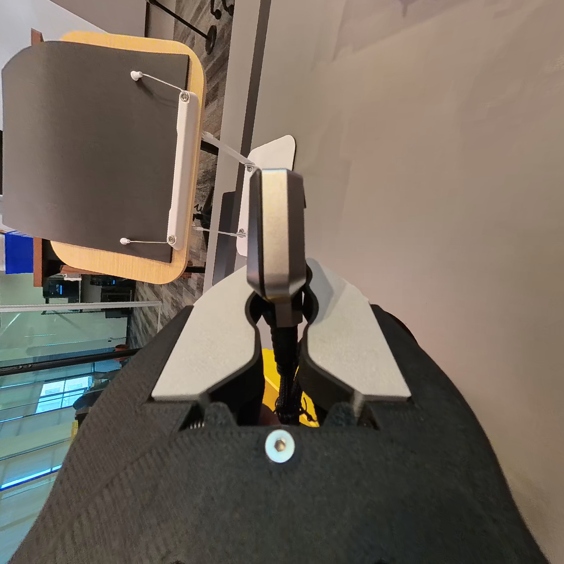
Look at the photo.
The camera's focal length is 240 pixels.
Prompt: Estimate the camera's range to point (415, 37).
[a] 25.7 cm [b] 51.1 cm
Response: a

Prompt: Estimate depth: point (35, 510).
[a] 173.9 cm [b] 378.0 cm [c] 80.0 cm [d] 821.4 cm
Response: b

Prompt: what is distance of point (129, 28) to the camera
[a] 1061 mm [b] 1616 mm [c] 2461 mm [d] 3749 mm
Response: d

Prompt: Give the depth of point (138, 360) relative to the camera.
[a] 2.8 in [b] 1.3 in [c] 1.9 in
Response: a

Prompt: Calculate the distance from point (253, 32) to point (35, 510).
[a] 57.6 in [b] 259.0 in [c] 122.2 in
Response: b

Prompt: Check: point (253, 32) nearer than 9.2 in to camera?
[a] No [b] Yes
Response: a

